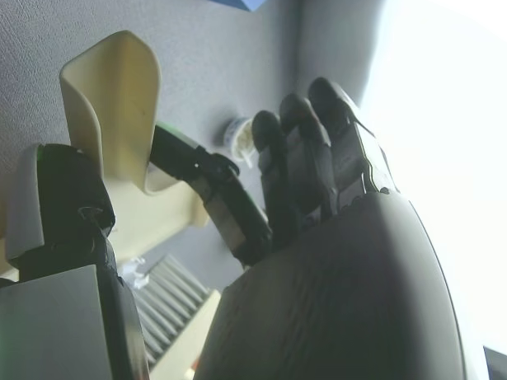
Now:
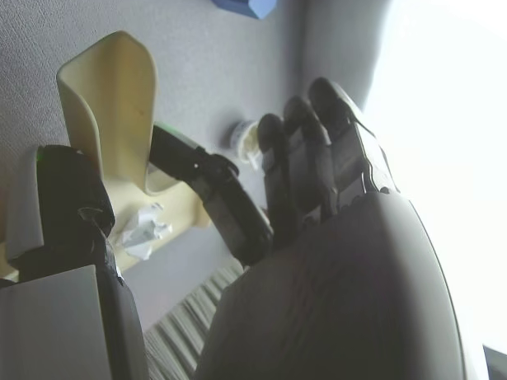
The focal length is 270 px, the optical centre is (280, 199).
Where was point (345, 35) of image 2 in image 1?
[341, 31]
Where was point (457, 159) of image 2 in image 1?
[456, 157]
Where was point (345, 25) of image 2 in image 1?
[341, 21]
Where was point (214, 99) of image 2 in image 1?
[206, 95]
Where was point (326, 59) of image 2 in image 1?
[321, 56]
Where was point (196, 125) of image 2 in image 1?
[188, 122]
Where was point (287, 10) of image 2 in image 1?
[281, 5]
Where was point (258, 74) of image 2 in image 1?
[252, 70]
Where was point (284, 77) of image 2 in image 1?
[279, 73]
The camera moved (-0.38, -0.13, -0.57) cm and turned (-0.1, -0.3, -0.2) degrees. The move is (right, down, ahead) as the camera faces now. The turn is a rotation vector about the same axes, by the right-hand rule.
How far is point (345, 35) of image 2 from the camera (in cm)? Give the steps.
Match in image 1: (341, 31)
Lens distortion: small
With the camera's turn undone = (341, 31) rotated by (0.1, 0.3, 0.2) degrees = (343, 30)
Disparity in y = 30 − 35 = -5 px, too small to triangulate
Depth by eye ≈ 27.7 cm
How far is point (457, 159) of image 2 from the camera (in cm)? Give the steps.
Match in image 1: (456, 157)
Lens distortion: small
With the camera's turn undone = (456, 157) rotated by (0.1, 0.3, 0.2) degrees = (458, 157)
Disparity in y = 157 − 159 = -2 px, too small to triangulate
Depth by eye ≈ 32.0 cm
